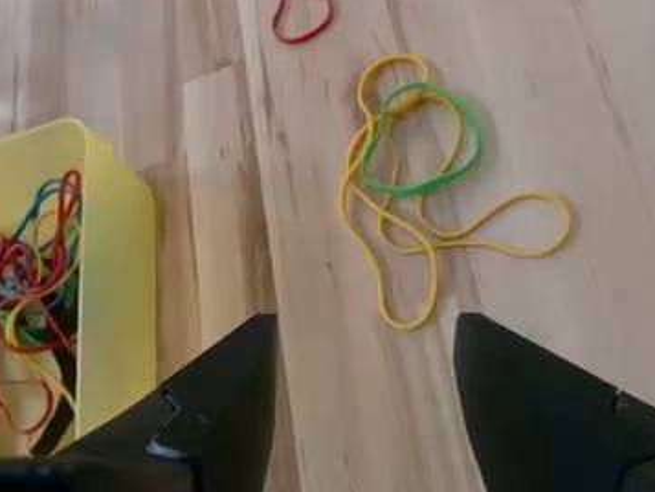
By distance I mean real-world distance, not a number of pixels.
point (452, 384)–point (239, 364) distance:
19.3 centimetres
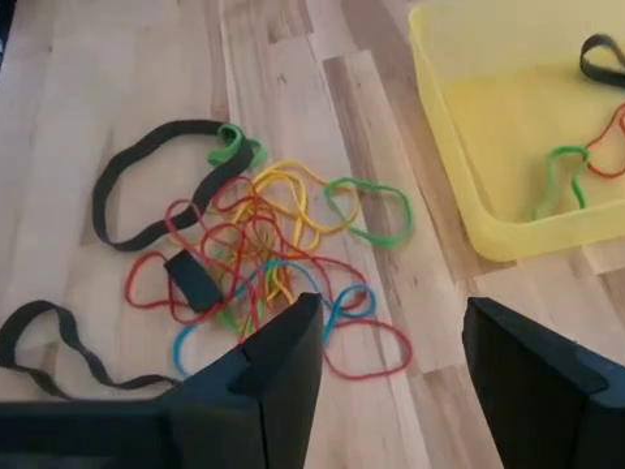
point (3, 84)–the bench at (78, 119) distance:
11.3 centimetres
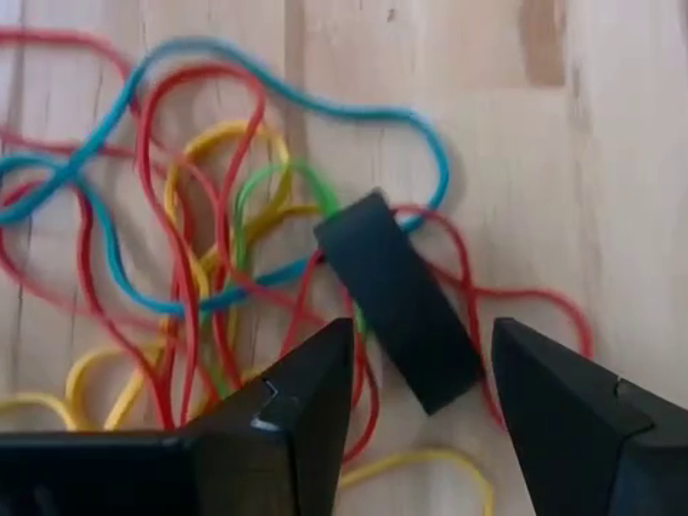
point (151, 139)–point (337, 91) distance:
5.6 centimetres
